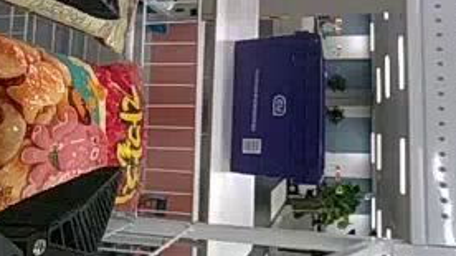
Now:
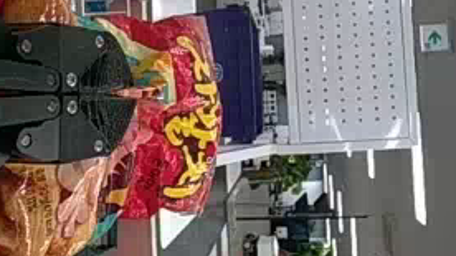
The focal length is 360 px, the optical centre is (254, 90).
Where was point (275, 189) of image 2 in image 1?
[319, 218]
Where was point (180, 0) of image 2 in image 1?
[244, 23]
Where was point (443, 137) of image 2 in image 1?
out of view
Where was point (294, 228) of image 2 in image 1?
out of view
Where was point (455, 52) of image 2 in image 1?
out of view
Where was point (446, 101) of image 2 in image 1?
out of view
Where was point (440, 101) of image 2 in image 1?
out of view
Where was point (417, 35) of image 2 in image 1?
out of view
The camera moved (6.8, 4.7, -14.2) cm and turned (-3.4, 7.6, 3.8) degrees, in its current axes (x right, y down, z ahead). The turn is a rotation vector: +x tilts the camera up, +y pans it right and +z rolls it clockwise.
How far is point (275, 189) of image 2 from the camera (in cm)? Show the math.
In image 1: (319, 218)
Lens distortion: small
Corrected for the turn = (319, 218) rotated by (3.4, -7.6, -3.8) degrees = (277, 190)
Shift in x = 277 - 275 = 2 px, too small to triangulate
Depth by eye ≈ 901.6 cm
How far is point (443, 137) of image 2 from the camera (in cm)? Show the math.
In image 1: out of view, so can't triangulate
Depth by eye ≈ 329.1 cm
